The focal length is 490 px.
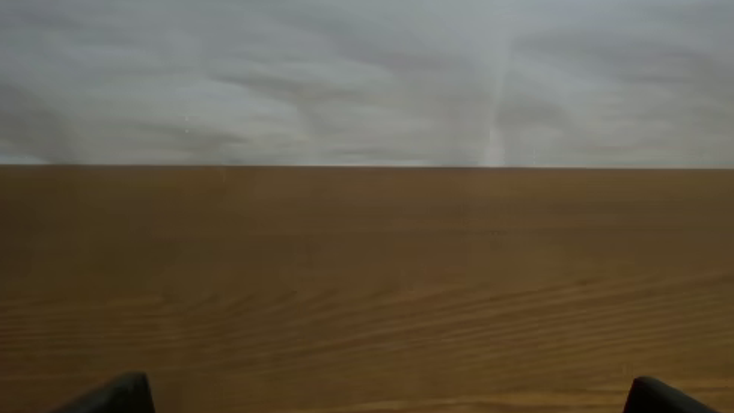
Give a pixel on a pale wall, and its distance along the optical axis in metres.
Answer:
(394,44), 0.586 metres

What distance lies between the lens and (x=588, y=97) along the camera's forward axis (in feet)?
2.11

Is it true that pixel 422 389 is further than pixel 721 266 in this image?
No

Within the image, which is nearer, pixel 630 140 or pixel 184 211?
pixel 184 211

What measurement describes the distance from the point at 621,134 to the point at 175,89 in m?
0.59

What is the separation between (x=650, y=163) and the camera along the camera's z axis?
0.70 meters

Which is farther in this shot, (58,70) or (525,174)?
(525,174)

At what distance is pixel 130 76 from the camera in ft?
1.85

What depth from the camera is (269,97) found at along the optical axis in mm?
597

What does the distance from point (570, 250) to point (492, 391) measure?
216 millimetres

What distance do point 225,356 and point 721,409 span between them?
33.7 cm

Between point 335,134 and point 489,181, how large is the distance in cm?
20.4

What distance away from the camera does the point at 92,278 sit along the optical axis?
40.5 centimetres

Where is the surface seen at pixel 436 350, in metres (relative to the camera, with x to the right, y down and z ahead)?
(0.051, 0.105, 0.349)

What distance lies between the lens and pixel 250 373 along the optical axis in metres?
0.32

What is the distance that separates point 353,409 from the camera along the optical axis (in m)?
0.30

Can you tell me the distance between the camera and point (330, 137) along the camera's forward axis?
629mm

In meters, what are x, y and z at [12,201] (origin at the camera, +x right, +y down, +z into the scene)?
(-0.365, -0.005, 0.512)
